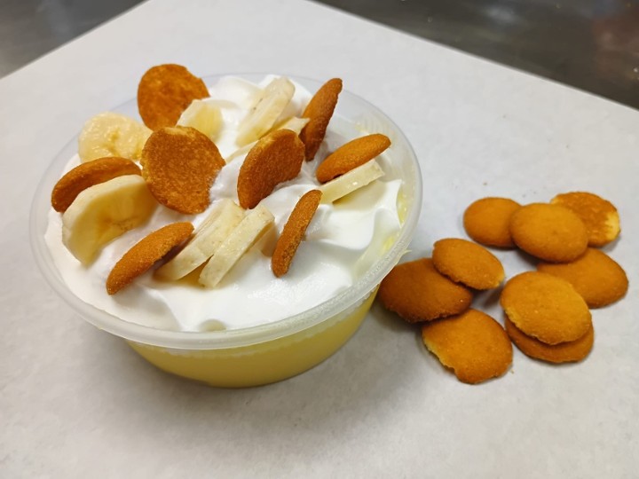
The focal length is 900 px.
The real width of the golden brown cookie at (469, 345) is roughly 3.3 cm.
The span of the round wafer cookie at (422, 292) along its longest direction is 3.2 cm.
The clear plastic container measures 10.6 cm across.
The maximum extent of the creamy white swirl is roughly 10.5 cm.
